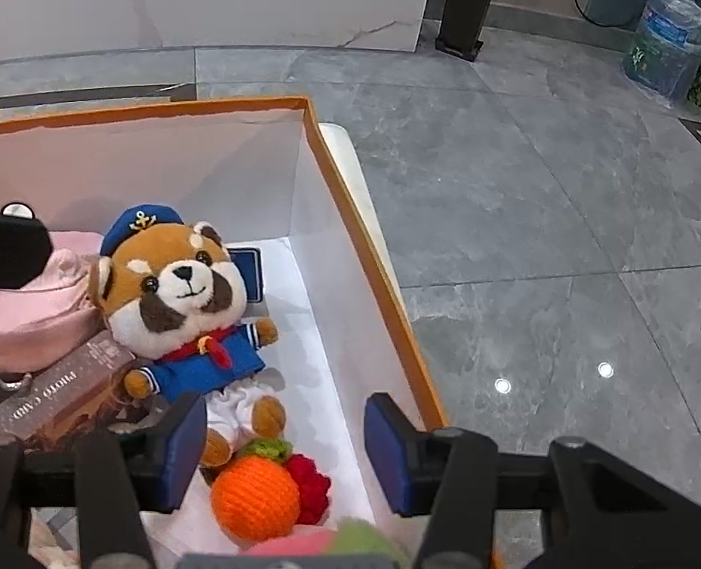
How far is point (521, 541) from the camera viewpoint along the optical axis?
28.37 inches

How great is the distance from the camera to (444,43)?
5.168 feet

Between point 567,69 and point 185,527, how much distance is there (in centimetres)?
185.4

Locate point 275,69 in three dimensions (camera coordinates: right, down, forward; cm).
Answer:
(-18.0, -54.2, 134.9)

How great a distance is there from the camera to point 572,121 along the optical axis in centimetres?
144.3

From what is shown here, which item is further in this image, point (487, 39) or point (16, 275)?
point (487, 39)

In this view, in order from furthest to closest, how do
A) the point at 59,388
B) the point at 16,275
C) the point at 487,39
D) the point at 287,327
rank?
1. the point at 487,39
2. the point at 287,327
3. the point at 59,388
4. the point at 16,275

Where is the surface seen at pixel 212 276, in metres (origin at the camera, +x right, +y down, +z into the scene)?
(-0.062, -0.003, 0.249)

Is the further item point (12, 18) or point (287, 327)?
point (12, 18)

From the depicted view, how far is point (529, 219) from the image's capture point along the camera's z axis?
3.669 feet

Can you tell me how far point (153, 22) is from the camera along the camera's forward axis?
1280 millimetres

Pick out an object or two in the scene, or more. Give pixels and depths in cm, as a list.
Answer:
- orange crochet ball (256, 496): 23.5 cm
- sailor suit (199, 370): 24.4 cm
- pink pouch (19, 322): 22.5 cm
- orange-rimmed white box (124, 112): 27.6 cm
- photo card pack (56, 398): 22.3 cm

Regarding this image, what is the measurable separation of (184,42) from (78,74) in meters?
0.294

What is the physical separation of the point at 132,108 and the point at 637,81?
1979 mm

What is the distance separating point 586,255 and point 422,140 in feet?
1.438

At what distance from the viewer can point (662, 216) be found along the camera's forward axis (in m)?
1.233

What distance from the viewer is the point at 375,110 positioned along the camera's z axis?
4.214 ft

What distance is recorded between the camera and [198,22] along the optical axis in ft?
4.307
